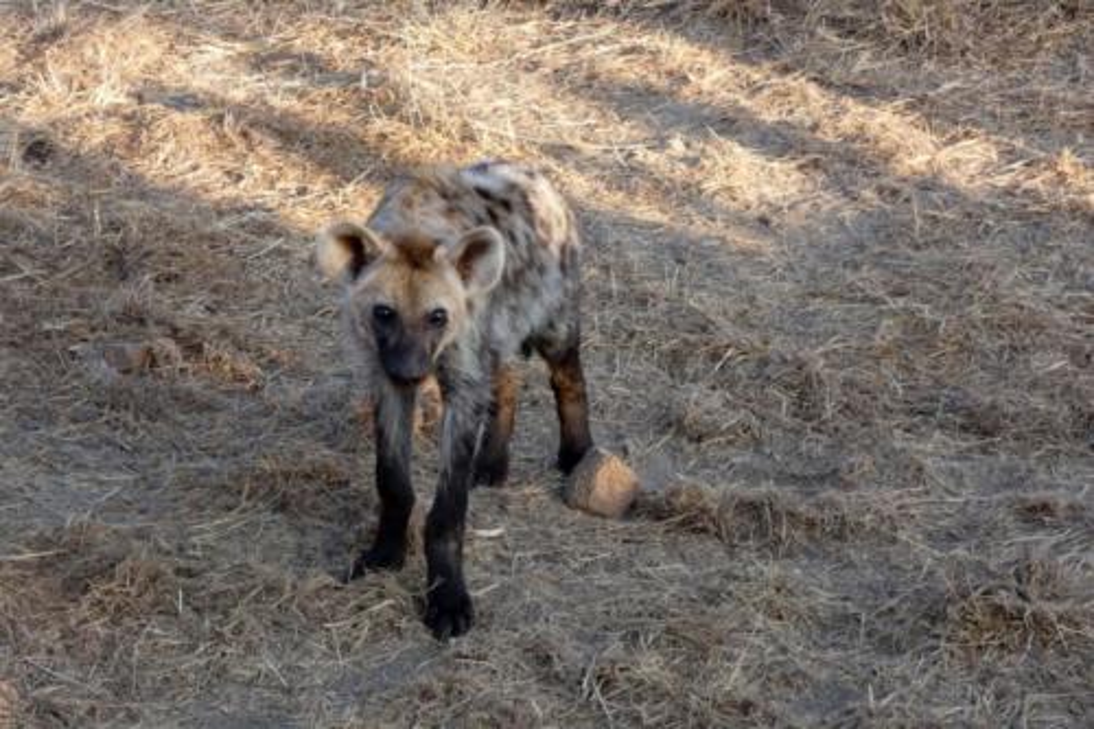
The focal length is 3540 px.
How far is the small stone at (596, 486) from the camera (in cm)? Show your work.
Endpoints: (563, 485), (638, 485)
Real size ~ 21.1 cm
Size in the image = 638 - 563 = 75 px
Distance = focal length * real size / size in the image = 3540 * 21.1 / 75 = 995.9 cm
